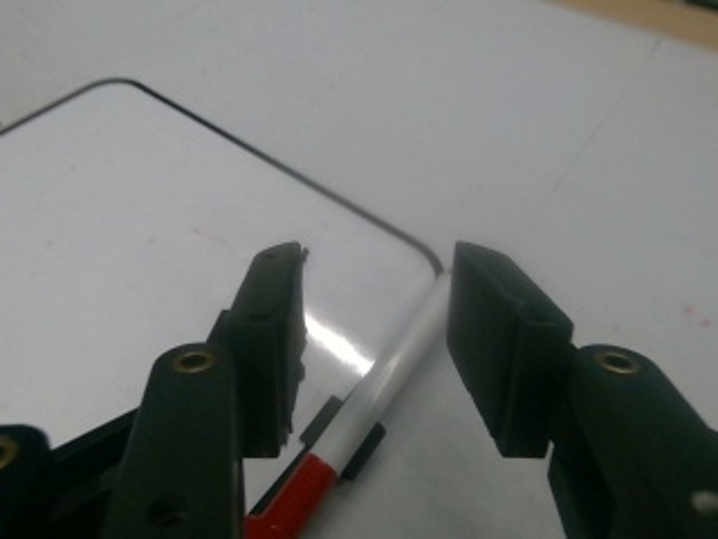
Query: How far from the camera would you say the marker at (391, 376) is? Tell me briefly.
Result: Its depth is about 149 mm.
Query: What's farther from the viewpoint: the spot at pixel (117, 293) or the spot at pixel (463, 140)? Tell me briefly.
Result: The spot at pixel (463, 140) is the farther one.
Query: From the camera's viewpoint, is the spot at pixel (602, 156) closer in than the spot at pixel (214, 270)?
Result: No.
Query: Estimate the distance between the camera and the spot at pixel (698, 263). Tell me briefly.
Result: I'd estimate 185 mm.
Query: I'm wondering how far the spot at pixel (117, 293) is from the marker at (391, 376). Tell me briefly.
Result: 97 mm or so.
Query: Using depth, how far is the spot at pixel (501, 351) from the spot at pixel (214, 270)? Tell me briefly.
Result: My estimate is 117 mm.
